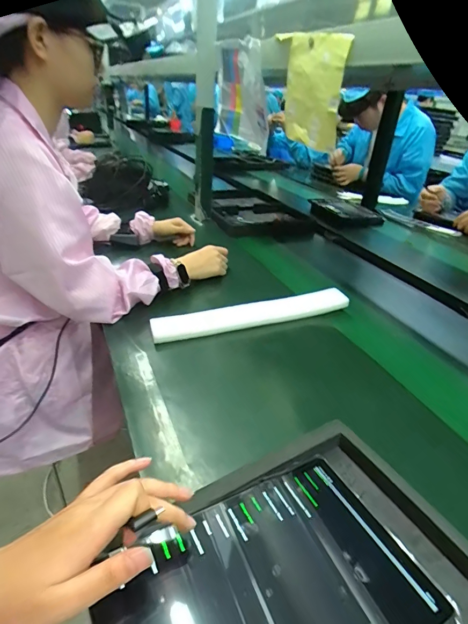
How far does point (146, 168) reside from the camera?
4.006ft

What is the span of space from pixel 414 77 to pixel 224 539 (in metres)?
1.381

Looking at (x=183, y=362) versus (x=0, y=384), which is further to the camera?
(x=0, y=384)

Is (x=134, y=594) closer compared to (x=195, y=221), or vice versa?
(x=134, y=594)

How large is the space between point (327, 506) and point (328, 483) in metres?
0.026

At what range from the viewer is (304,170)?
2186 mm

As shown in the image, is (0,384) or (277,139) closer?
(0,384)

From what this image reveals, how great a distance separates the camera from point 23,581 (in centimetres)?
24.1

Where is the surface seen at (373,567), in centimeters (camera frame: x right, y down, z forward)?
(12.1, 22.2, 32.1)

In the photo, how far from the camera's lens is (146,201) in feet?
4.136

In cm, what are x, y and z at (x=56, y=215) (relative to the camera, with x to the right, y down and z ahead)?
(-28.8, -15.7, 60.0)

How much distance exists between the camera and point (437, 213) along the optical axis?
130.0 centimetres

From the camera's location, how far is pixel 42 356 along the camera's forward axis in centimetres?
75.6

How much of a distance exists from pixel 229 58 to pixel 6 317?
2.488 feet

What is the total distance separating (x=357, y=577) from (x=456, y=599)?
8.3cm

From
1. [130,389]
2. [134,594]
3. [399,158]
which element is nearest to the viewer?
[134,594]

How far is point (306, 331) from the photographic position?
66.2 cm

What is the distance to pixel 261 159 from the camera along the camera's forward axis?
219.9 cm

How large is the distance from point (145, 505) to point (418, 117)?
6.008 feet

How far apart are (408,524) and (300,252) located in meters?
0.885

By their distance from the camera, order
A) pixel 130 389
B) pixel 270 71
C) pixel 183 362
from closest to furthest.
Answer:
pixel 130 389 → pixel 183 362 → pixel 270 71

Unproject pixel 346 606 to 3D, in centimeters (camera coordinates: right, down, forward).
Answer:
(8.9, 23.3, 29.3)

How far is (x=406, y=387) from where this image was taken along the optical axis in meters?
0.599
